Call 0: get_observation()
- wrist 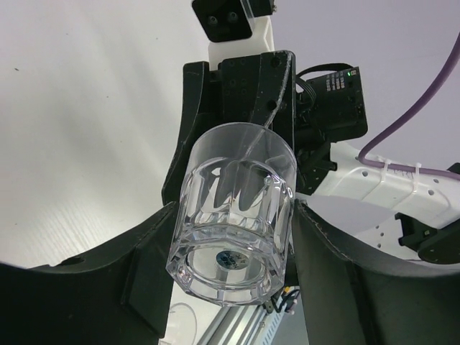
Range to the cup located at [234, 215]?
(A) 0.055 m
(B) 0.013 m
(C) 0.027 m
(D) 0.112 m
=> D
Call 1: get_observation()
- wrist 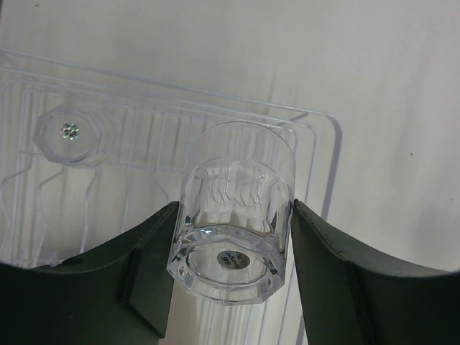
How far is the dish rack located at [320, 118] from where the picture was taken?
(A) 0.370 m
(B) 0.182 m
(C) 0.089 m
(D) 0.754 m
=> A
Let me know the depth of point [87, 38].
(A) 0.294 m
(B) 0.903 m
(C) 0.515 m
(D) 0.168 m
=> A
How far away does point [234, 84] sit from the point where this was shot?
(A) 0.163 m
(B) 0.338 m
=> B
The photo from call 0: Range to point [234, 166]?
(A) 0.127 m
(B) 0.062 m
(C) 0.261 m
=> A
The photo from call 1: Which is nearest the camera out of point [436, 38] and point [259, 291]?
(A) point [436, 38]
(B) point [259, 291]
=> B
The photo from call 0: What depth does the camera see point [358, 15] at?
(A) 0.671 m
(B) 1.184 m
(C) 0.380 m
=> A
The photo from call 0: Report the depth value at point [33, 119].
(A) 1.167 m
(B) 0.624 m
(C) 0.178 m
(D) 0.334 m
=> D
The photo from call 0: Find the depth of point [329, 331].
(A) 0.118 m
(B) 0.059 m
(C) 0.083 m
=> C
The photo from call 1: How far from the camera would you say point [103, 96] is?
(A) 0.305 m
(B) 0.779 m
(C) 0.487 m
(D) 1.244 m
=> A
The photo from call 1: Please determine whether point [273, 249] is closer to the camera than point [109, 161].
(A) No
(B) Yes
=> B
